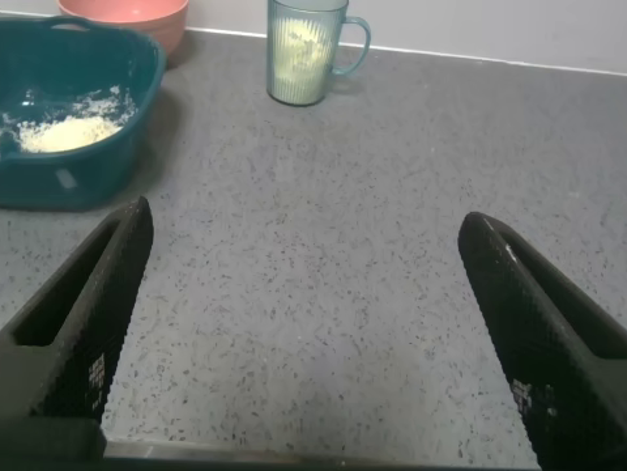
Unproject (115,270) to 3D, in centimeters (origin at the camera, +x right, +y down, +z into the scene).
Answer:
(-4.4, 0.8, 9.1)

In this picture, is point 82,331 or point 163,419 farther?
point 163,419

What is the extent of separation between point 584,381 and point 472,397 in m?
0.230

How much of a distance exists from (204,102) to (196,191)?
0.152m

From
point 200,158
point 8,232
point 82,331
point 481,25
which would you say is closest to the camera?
point 82,331

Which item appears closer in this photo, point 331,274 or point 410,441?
point 410,441

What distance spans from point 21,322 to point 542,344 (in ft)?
0.334

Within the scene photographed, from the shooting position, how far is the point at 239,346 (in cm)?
28.2

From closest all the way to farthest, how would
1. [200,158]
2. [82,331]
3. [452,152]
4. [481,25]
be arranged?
[82,331] → [200,158] → [452,152] → [481,25]

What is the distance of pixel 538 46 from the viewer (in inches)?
25.32

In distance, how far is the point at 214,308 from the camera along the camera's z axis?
299 millimetres

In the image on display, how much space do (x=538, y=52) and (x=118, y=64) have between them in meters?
0.581

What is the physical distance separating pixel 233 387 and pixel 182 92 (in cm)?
36.1

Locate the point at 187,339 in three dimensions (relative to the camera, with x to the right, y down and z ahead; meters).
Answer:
(-0.085, 0.070, 0.279)

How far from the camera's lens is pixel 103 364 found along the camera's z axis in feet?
0.276

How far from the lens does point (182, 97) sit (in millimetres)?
479

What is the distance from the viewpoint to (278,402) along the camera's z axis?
0.262 meters

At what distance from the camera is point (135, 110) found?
16.72 inches

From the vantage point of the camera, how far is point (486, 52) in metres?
0.646

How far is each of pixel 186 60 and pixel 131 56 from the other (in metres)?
0.146

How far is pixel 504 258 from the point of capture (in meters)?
0.104

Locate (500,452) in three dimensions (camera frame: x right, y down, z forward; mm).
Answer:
(112, 130, 265)

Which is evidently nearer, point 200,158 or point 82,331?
point 82,331
